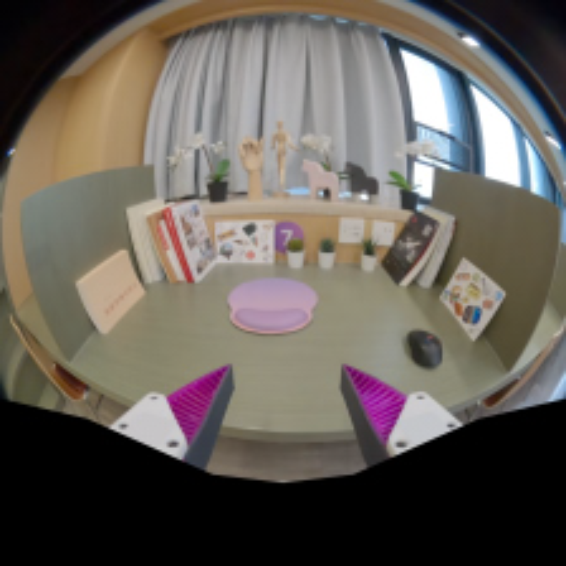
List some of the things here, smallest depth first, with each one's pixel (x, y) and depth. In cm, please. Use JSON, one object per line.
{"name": "black computer mouse", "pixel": [425, 349], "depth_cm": 34.5}
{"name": "book", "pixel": [112, 289], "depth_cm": 46.4}
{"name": "white orchid plant", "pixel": [428, 147], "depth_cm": 51.4}
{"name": "purple mouse pad", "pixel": [274, 304], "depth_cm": 54.2}
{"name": "book", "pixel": [155, 223], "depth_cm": 57.2}
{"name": "book", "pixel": [428, 274], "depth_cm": 59.7}
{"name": "white orchid plant", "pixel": [198, 142], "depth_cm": 61.2}
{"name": "book", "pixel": [413, 246], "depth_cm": 61.8}
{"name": "book", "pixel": [147, 258], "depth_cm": 62.5}
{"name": "book", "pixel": [195, 251], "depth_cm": 65.8}
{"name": "wooden hand model", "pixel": [251, 152], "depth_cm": 68.6}
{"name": "small potted plant", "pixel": [367, 246], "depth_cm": 70.8}
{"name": "small potted plant", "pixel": [327, 248], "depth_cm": 72.3}
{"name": "small potted plant", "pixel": [294, 251], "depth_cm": 72.4}
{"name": "white orchid plant", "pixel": [319, 142], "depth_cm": 73.2}
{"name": "pink horse figurine", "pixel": [319, 178], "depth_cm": 73.6}
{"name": "wooden mannequin figure", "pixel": [281, 140], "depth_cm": 74.7}
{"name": "book", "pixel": [251, 241], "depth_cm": 76.1}

